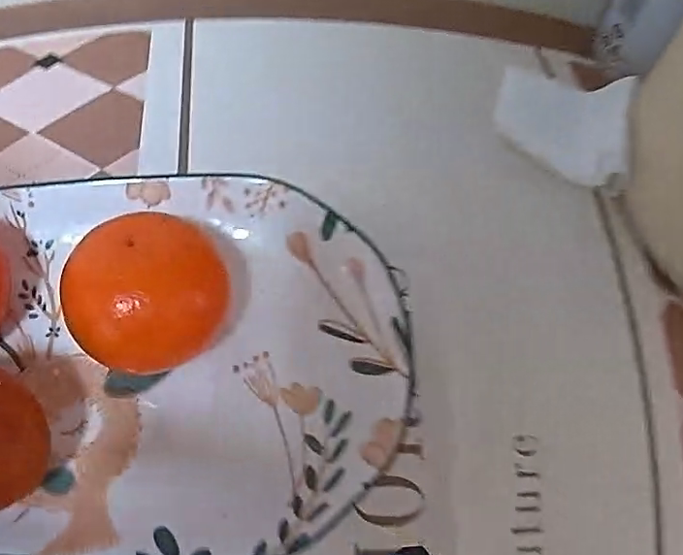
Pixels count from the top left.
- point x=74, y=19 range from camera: 33 cm.
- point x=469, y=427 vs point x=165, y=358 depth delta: 4 cm.
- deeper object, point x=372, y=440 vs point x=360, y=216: Point x=360, y=216.
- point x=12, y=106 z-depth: 30 cm.
